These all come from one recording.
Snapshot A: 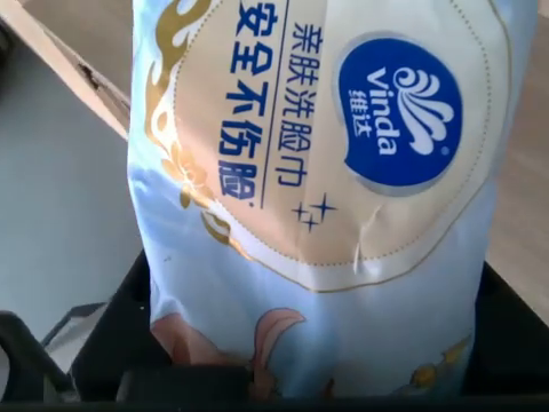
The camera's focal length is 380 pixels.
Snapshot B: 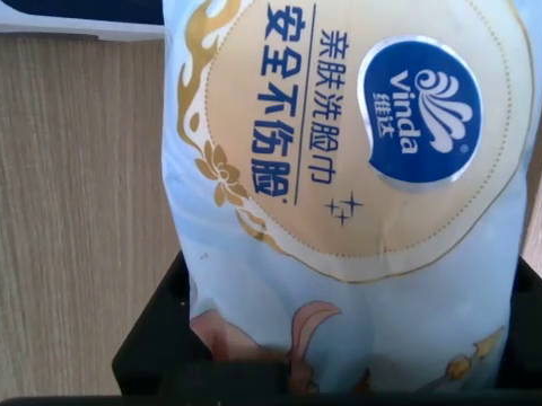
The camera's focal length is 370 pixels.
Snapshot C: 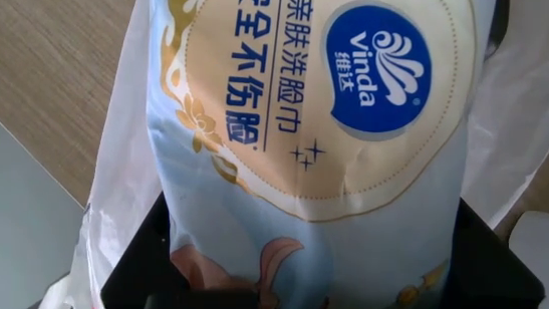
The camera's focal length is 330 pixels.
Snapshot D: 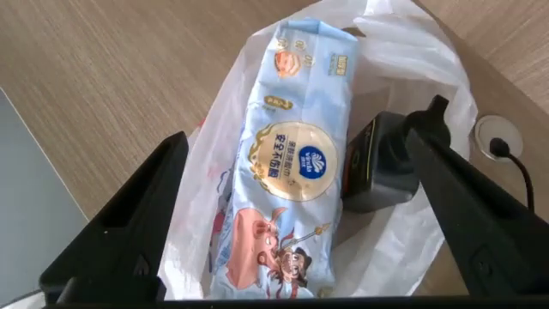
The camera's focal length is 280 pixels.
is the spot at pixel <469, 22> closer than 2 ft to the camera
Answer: yes
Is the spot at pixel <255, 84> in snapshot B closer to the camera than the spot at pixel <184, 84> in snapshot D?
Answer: yes
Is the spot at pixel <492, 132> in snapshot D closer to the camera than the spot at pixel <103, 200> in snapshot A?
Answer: yes
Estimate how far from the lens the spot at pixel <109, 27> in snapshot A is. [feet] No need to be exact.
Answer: 2 ft
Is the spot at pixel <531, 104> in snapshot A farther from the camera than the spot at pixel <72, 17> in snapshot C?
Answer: yes
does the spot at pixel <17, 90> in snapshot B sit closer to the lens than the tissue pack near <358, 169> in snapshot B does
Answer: no
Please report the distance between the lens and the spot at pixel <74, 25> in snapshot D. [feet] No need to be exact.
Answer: 1 ft
